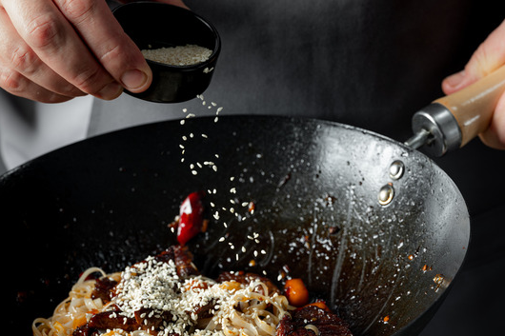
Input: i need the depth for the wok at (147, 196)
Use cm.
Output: 61.6 cm
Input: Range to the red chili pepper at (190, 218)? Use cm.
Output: 61.6 cm
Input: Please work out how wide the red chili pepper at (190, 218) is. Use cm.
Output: 1.5 cm
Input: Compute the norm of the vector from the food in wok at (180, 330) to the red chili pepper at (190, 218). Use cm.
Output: 8.6 cm
